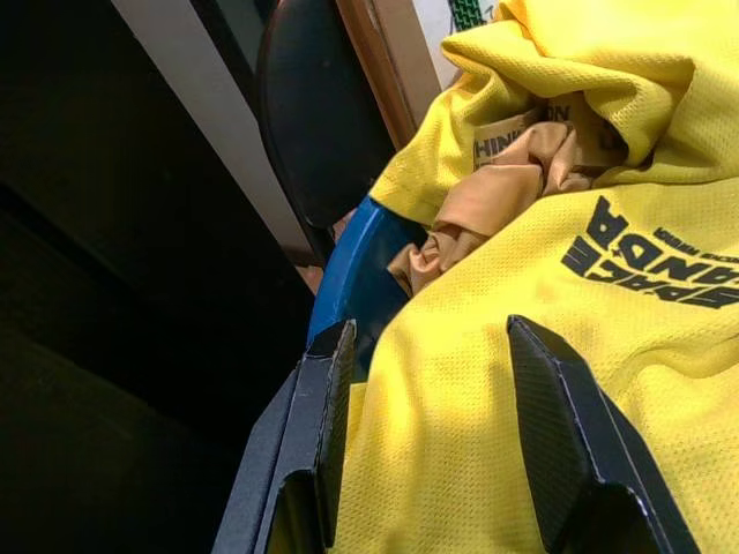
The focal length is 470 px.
Query: Has the spot at pixel x=432, y=329 got more than 0.08 m of space between it and the camera? Return JSON.
Result: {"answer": true}
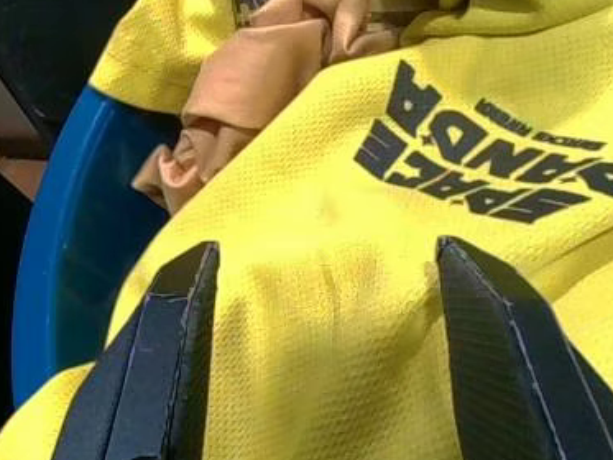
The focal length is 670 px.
Query: Has the tan cloth near x=263, y=59 got more than 0.09 m of space between it and the camera? Return JSON.
Result: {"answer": true}
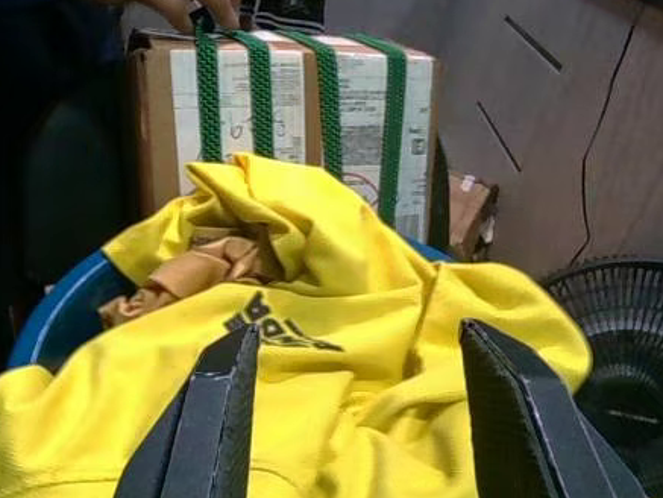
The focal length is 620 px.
Query: Has the spot at pixel x=202, y=249 got more than 0.76 m of space between it and the camera? Return JSON.
Result: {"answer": false}
